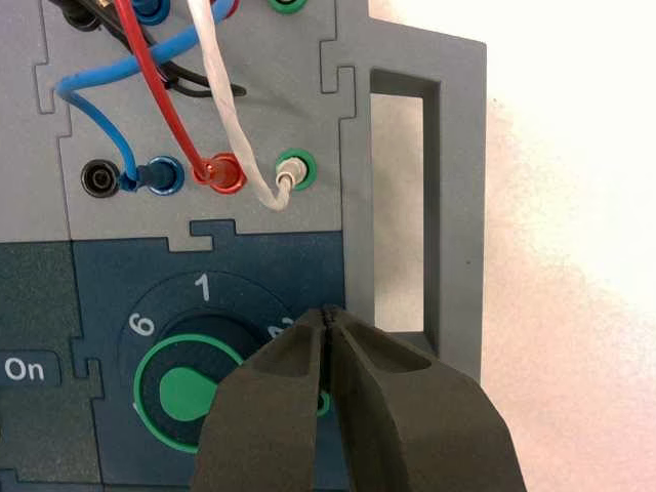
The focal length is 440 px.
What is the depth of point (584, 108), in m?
0.218
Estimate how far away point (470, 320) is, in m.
0.150
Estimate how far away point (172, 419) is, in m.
0.144
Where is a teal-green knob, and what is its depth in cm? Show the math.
Position in the image: (188, 392)
Edges: (151, 432), (224, 314)
Span in the image = √((224 − 151)² + (432 − 314)²) = 139 px
Actual span ≈ 4.5 cm
Depth = focal length × actual span ÷ span in the image = 440 × 4.5 ÷ 139 = 14.2 cm
